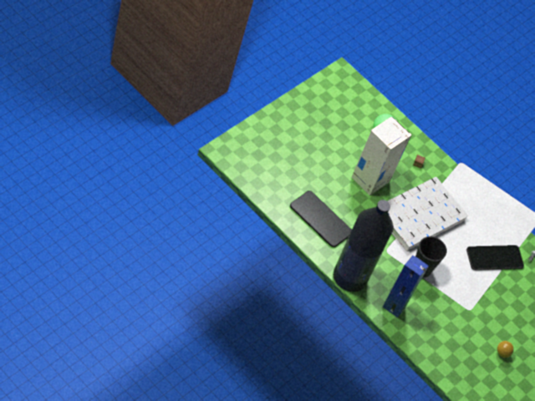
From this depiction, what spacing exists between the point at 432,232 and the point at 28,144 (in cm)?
156.5

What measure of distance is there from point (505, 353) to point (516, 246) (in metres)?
0.33

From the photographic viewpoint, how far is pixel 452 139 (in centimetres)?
498.6

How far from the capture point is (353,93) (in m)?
3.85

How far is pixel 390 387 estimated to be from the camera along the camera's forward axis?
4.39m

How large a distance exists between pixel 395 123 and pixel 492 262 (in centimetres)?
42.8

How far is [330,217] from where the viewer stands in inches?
141.84

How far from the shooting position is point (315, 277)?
455.7 centimetres

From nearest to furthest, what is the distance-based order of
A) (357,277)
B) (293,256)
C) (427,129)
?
(357,277) → (293,256) → (427,129)

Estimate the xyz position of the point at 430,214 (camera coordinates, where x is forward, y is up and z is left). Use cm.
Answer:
(365.0, -3.5, -41.0)

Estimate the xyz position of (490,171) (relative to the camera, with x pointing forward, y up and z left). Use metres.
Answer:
(4.938, 0.098, -0.755)

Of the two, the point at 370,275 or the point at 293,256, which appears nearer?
the point at 370,275

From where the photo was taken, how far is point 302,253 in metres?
3.54

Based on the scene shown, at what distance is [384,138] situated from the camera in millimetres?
3526

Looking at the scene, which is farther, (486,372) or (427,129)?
(427,129)

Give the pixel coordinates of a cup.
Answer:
(431,253)

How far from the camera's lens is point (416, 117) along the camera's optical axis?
500.8 centimetres

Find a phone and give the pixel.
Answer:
(321, 218)

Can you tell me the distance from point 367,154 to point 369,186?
0.331 feet
